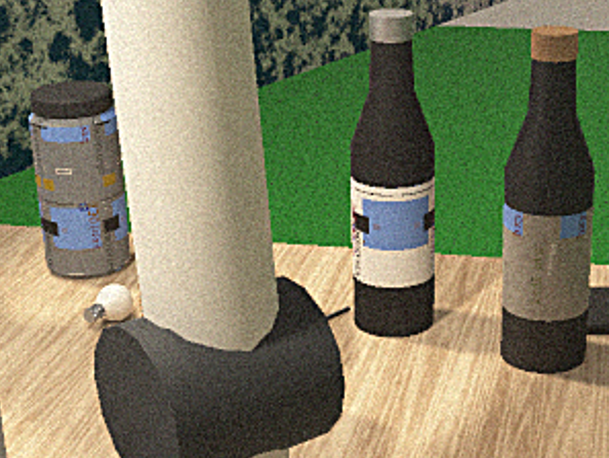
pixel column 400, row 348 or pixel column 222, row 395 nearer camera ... Pixel column 222, row 395
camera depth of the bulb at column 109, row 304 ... 95.4 cm
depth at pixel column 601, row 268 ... 102.9 cm
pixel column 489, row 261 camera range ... 105.0 cm
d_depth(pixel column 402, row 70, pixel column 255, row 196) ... 33.3 cm
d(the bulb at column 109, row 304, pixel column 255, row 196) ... 44.1 cm
